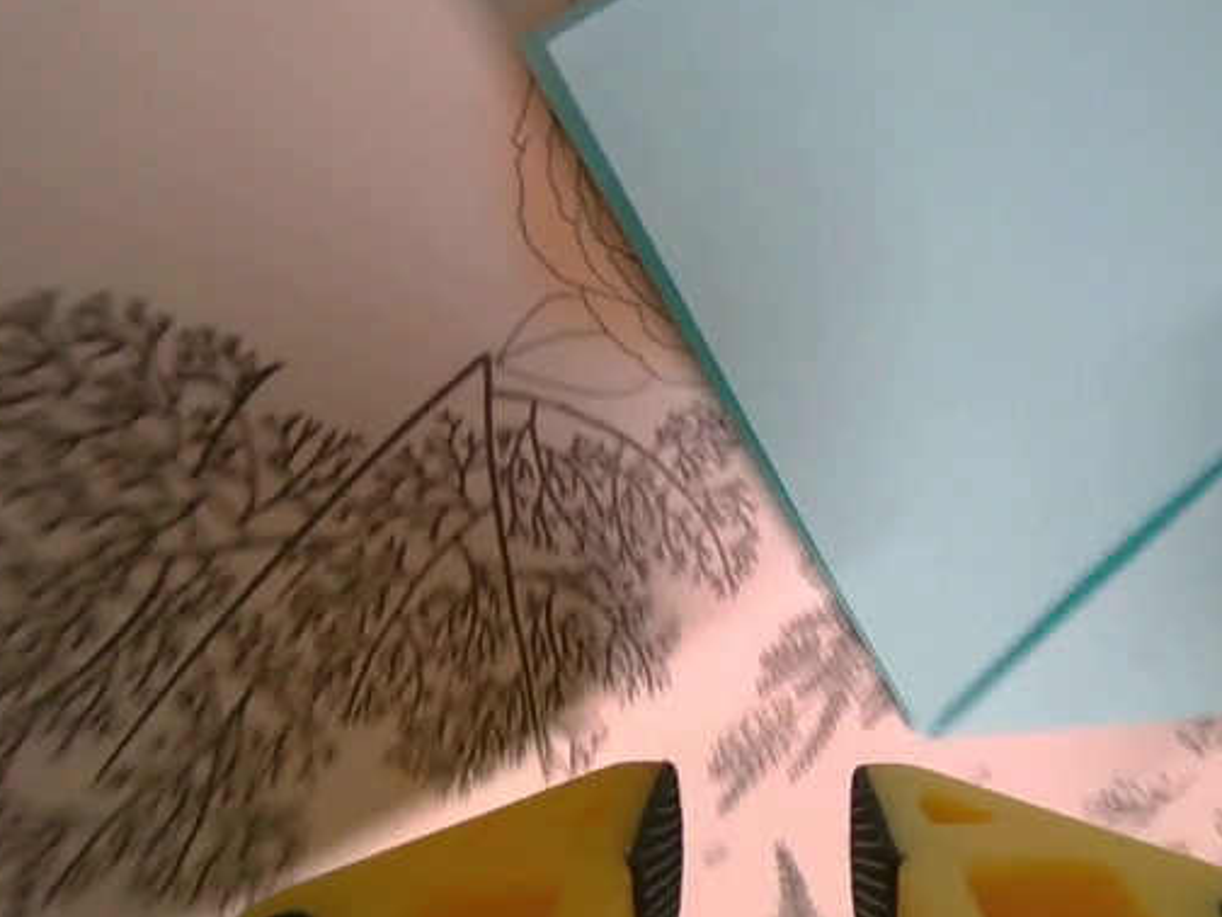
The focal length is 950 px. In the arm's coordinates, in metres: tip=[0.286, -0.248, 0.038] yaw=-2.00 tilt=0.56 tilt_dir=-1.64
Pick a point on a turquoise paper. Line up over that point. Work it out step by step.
Turquoise paper: at (958, 156)
Where the gripper would land: (677, 716)
Offset right in the picture ≈ 0.038 m
Offset up in the picture ≈ 0.063 m
Picture right, in the arm's axes = (cos(yaw), sin(yaw)) = (cos(-2.00), sin(-2.00)) = (-0.416, -0.909)
Picture up, in the arm's axes = (-sin(yaw), cos(yaw)) = (0.909, -0.416)
Move = offset right * picture right + offset up * picture up = 0.038 * (-0.416, -0.909) + 0.063 * (0.909, -0.416) = (0.041, -0.061) m
Goal = tip + move = (0.286, -0.248) + (0.041, -0.061) = (0.327, -0.309) m
Length of the move = sqrt(0.041^2 + (-0.061)^2) = 0.073 m
Lined up to begin with (within 0.02 m)? 0.073 >= 0.02, so no
